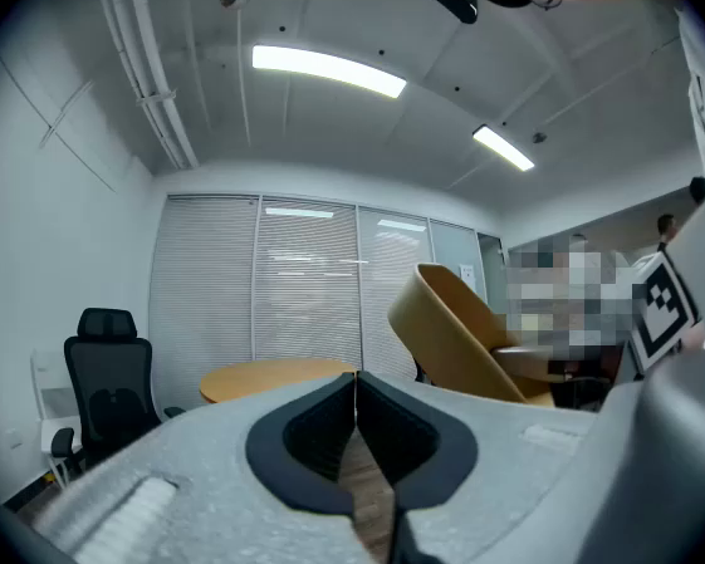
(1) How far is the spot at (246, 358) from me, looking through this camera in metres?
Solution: The camera is 1.60m from the spot at (246, 358).
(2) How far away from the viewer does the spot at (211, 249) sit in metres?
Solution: Looks like 1.65m.
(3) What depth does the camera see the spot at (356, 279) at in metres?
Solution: 2.08m.
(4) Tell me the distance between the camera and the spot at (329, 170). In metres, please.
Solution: The depth is 2.19m.
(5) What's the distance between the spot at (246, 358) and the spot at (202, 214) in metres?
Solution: Approximately 1.54m.
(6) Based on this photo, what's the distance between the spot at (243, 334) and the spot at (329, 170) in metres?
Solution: My estimate is 2.12m.
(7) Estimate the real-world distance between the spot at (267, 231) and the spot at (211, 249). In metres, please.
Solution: Roughly 0.59m in a straight line.
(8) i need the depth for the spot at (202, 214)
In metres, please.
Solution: Depth: 1.65m.
